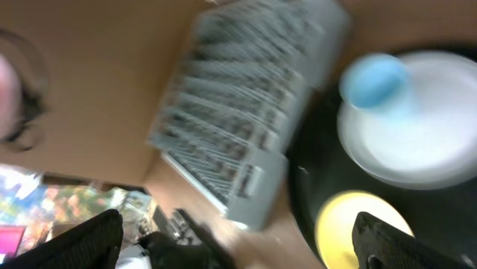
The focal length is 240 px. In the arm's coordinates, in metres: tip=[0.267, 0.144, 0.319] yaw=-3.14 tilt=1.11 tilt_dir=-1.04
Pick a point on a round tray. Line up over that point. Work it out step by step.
Round tray: pixel (437, 211)
Spot straight below the gripper: (422, 243)
Offset right in the image ≈ 0.026 m
Offset up in the image ≈ 0.036 m
Image right, in the arm's axes = (cos(yaw), sin(yaw)) = (cos(-3.14), sin(-3.14)) = (-1.000, -0.002)
Image up, in the arm's axes = (-sin(yaw), cos(yaw)) = (0.002, -1.000)
Move = offset right * image right + offset up * image up = 0.026 * (-1.000, -0.002) + 0.036 * (0.002, -1.000) = (-0.026, -0.036) m
New position = tip + move = (0.267, 0.144) + (-0.026, -0.036) = (0.241, 0.108) m
Length of the move = sqrt((-0.026)^2 + (-0.036)^2) = 0.044 m
Already lined up (within 0.02 m)? 0.044 >= 0.02, so no
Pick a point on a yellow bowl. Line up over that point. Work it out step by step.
Yellow bowl: pixel (352, 202)
Spot straight below the gripper: (422, 243)
Offset right in the image ≈ -0.064 m
Offset up in the image ≈ 0.054 m
Image right, in the arm's axes = (cos(yaw), sin(yaw)) = (cos(-3.14), sin(-3.14)) = (-1.000, -0.002)
Image up, in the arm's axes = (-sin(yaw), cos(yaw)) = (0.002, -1.000)
Move = offset right * image right + offset up * image up = -0.064 * (-1.000, -0.002) + 0.054 * (0.002, -1.000) = (0.064, -0.054) m
New position = tip + move = (0.267, 0.144) + (0.064, -0.054) = (0.331, 0.090) m
Length of the move = sqrt(0.064^2 + (-0.054)^2) = 0.084 m
Already lined up (within 0.02 m)? 0.084 >= 0.02, so no
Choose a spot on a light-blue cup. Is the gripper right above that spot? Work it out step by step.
Light-blue cup: pixel (376, 90)
Spot straight below the gripper: (422, 243)
Offset right in the image ≈ 0.011 m, ignoring height (the point only appears left of the landing spot because of the viewpoint)
Offset up in the image ≈ 0.192 m
Image right, in the arm's axes = (cos(yaw), sin(yaw)) = (cos(-3.14), sin(-3.14)) = (-1.000, -0.002)
Image up, in the arm's axes = (-sin(yaw), cos(yaw)) = (0.002, -1.000)
Move = offset right * image right + offset up * image up = 0.011 * (-1.000, -0.002) + 0.192 * (0.002, -1.000) = (-0.011, -0.192) m
New position = tip + move = (0.267, 0.144) + (-0.011, -0.192) = (0.256, -0.048) m
Length of the move = sqrt((-0.011)^2 + (-0.192)^2) = 0.192 m
Lined up (within 0.02 m)? 0.192 >= 0.02, so no
